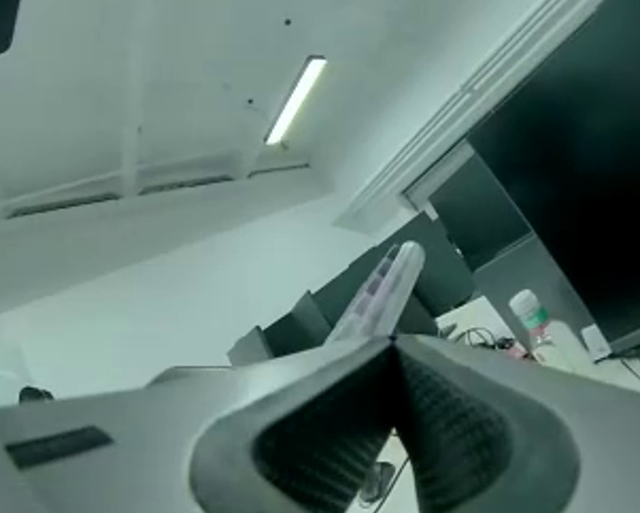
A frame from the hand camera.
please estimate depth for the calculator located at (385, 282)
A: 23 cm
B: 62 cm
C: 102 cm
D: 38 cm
A

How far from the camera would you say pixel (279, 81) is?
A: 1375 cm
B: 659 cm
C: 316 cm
C

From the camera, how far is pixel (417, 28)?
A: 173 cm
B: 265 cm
B

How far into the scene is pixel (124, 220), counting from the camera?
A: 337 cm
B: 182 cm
A

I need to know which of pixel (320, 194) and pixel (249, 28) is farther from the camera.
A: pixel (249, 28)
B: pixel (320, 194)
B

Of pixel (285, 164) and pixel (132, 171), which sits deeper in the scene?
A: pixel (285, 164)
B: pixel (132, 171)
A

